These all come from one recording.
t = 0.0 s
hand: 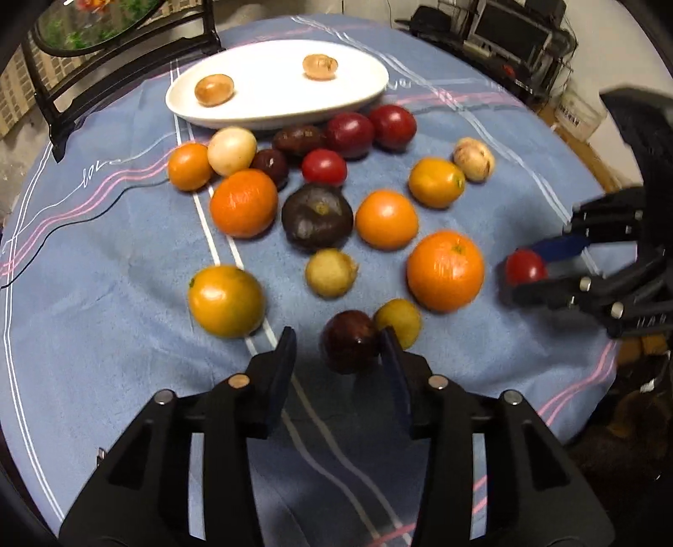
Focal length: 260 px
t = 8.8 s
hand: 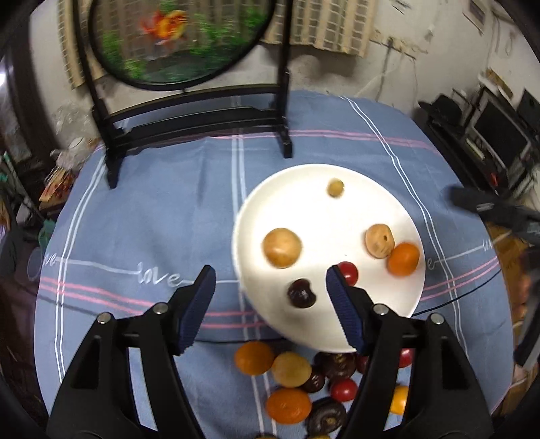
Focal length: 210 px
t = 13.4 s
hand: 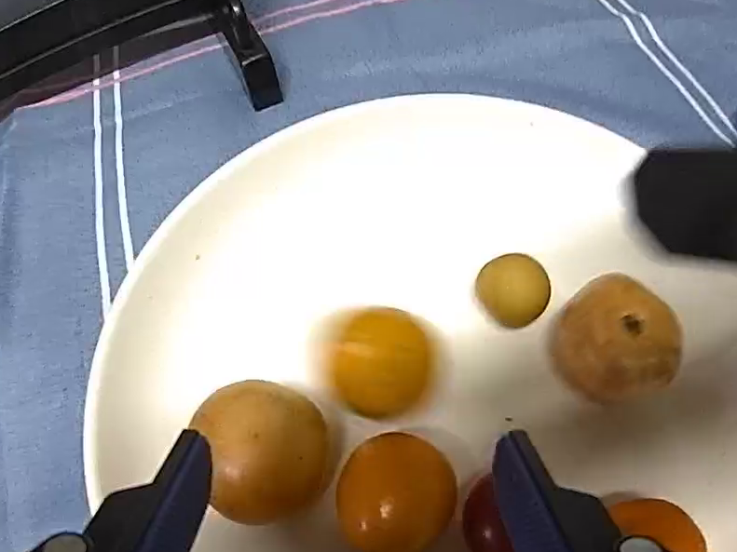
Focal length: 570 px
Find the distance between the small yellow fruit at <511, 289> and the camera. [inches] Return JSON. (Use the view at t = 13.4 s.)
{"result_in": 7.6}

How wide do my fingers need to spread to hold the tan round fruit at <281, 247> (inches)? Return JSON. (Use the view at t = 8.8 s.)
{"result_in": 1.7}

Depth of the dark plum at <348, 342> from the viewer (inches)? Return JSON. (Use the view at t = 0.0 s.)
{"result_in": 4.5}

